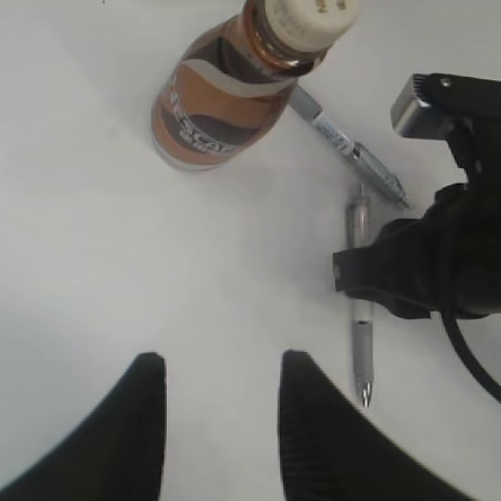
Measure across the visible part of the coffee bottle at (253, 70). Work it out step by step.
True span ~ 5.0 cm
Opposite edges: (204, 32), (288, 97)
Span in pixels = sqrt((288 - 204)**2 + (97 - 32)**2) = 106 px
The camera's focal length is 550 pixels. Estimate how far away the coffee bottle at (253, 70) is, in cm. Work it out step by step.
Distance = focal length * true span / span in pixels = 550 * 5.0 / 106 = 25.9 cm
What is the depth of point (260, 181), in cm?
36.2
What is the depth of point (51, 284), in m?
0.312
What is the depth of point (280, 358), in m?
0.353
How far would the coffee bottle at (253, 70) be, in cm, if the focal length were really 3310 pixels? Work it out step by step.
Distance = focal length * true span / span in pixels = 3310 * 5.0 / 106 = 156.1 cm
